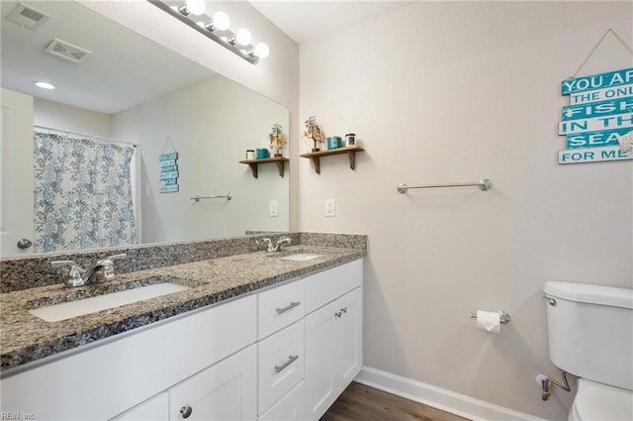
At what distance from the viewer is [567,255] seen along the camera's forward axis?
135cm

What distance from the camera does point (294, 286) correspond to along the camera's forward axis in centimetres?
122

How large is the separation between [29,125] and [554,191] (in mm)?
2116

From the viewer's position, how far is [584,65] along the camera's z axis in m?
1.32

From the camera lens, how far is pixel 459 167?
1.60 meters

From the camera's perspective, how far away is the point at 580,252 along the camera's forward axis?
4.35ft

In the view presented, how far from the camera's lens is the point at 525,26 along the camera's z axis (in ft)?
4.72

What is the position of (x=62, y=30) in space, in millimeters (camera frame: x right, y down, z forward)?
(-891, -632, 1024)

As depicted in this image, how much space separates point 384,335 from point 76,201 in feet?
5.64

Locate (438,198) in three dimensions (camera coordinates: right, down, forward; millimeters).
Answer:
(695, -68, 1660)

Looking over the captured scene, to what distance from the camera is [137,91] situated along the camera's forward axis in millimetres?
1254

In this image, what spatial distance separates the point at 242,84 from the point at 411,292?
1.58 m

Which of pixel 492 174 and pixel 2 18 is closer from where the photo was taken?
pixel 2 18

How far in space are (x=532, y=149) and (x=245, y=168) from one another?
5.00 ft

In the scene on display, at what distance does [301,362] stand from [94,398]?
80cm

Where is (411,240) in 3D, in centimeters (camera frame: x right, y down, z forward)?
(57, 18, 174)

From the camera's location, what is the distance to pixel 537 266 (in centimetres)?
142

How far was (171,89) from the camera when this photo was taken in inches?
54.2

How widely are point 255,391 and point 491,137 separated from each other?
1591 mm

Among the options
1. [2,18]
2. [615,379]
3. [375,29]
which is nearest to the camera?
[2,18]

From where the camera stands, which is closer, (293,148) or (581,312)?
(581,312)

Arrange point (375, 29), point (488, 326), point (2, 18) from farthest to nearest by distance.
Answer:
point (375, 29)
point (488, 326)
point (2, 18)

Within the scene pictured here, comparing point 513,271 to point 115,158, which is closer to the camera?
point 115,158
